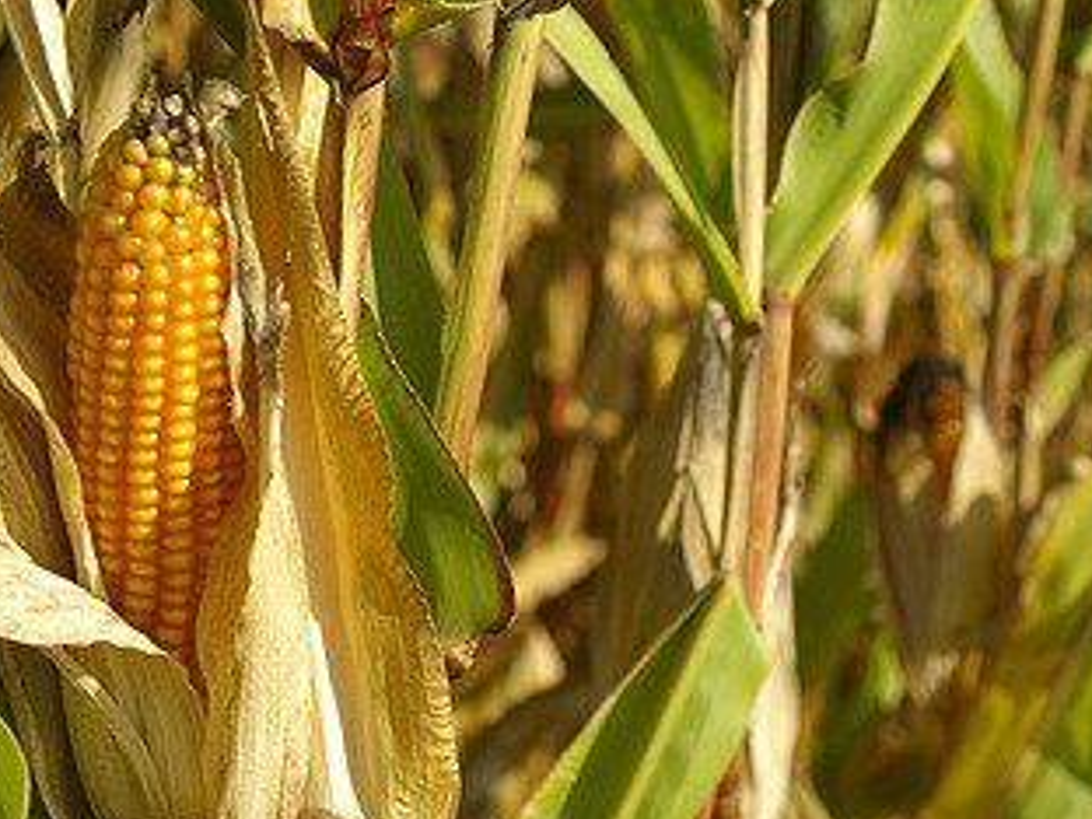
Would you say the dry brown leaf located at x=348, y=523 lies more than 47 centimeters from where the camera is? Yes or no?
Yes
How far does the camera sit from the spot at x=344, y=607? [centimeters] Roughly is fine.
Approx. 79 centimeters
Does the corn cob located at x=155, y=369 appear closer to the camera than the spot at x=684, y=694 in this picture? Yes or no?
Yes
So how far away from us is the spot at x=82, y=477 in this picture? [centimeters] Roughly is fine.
Approx. 77 centimeters
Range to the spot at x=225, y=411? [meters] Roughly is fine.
Approx. 0.77 meters
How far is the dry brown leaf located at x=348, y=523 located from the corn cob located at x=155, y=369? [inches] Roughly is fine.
Approx. 3 inches
